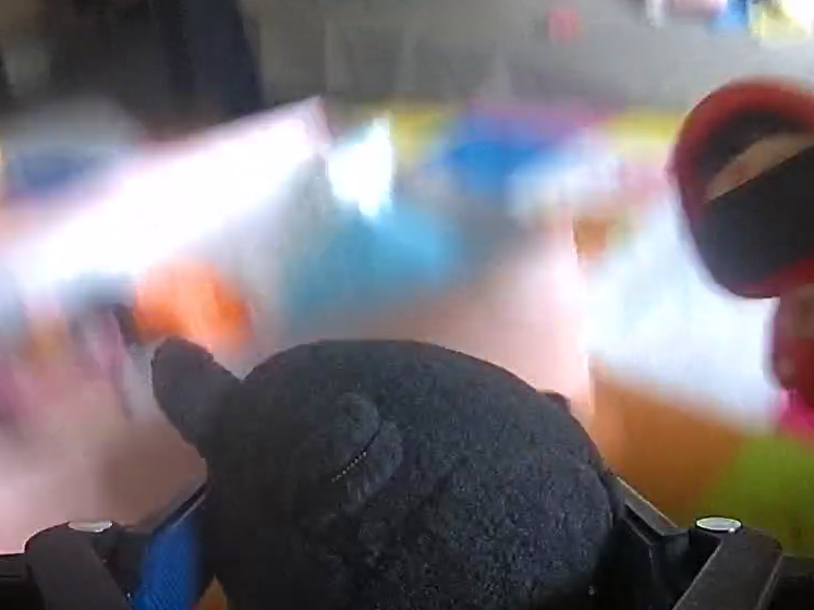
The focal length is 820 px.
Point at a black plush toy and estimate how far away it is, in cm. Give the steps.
Pixel: (408, 473)
Opposite edges: (204, 523), (619, 523)
Span in pixels = 619 − 204 = 415 px
True span ≈ 6.5 cm
Depth = focal length × true span ÷ span in pixels = 820 × 6.5 ÷ 415 = 12.8 cm
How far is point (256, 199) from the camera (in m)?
0.406
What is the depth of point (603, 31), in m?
1.122
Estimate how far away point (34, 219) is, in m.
0.350
